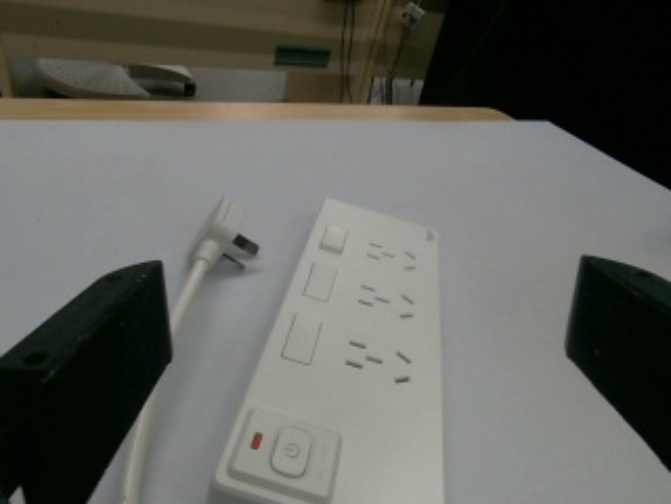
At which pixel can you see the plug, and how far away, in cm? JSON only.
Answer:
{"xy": [227, 232], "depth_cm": 25.7}

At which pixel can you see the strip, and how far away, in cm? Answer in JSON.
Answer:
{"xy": [353, 347], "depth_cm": 22.0}

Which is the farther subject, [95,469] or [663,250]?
[663,250]

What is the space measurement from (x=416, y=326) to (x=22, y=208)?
0.828 ft

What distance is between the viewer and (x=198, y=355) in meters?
0.226

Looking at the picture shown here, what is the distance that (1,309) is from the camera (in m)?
0.218

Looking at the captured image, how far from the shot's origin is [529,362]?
27.8cm

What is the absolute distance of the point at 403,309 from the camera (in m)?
0.252

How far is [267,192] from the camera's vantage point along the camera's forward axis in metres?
0.363

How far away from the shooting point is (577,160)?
1.967 ft

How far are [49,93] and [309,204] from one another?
1886 mm

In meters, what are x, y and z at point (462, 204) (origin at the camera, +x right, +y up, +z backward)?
(0.117, 0.043, -0.423)

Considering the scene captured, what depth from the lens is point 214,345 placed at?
0.764 ft

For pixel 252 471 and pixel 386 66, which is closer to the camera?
pixel 252 471

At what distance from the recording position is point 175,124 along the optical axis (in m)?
0.419

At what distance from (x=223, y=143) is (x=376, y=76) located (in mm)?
1483

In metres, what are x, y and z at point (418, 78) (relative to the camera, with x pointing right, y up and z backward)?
(0.330, 0.693, -1.831)

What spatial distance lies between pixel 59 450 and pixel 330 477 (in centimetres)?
12.2

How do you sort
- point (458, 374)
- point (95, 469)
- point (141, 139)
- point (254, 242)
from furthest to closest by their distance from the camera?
point (141, 139) → point (254, 242) → point (458, 374) → point (95, 469)
